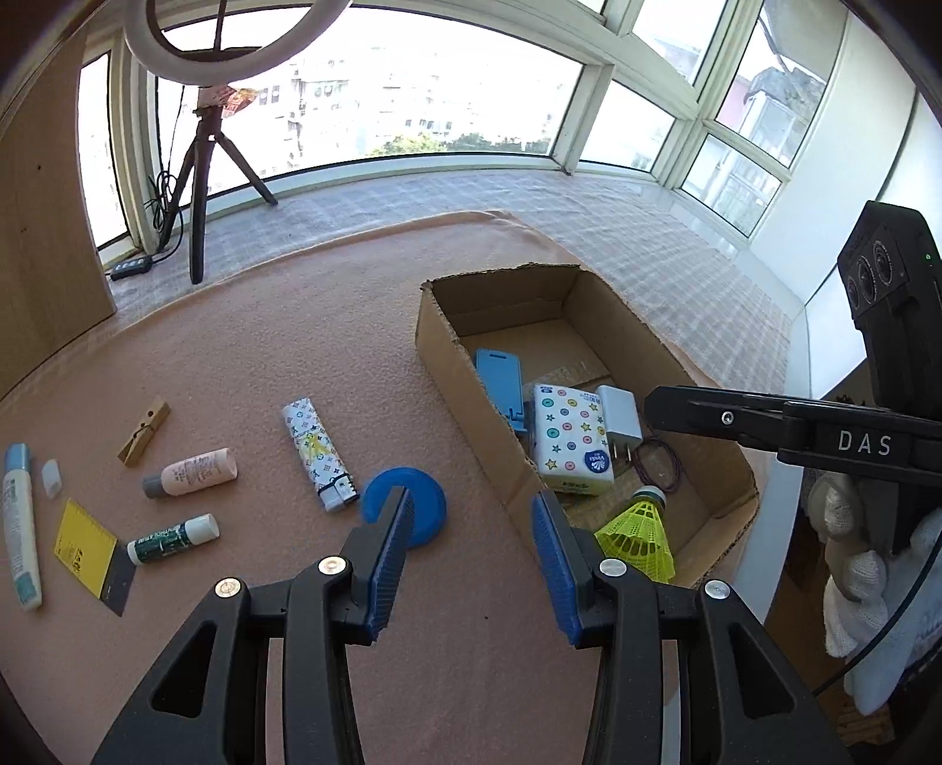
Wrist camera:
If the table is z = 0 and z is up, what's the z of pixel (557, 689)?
about 0.0 cm
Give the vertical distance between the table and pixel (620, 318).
about 5.3 cm
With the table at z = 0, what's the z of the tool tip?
about 9.4 cm
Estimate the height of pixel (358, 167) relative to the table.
about 1.7 cm
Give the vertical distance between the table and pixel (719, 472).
about 3.9 cm
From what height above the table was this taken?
about 21.7 cm
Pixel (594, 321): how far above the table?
about 3.2 cm
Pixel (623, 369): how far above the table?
about 2.2 cm
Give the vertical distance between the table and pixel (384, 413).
about 0.0 cm
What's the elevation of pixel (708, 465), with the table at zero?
about 3.3 cm
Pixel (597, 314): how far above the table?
about 4.0 cm
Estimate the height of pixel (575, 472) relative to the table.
about 3.4 cm
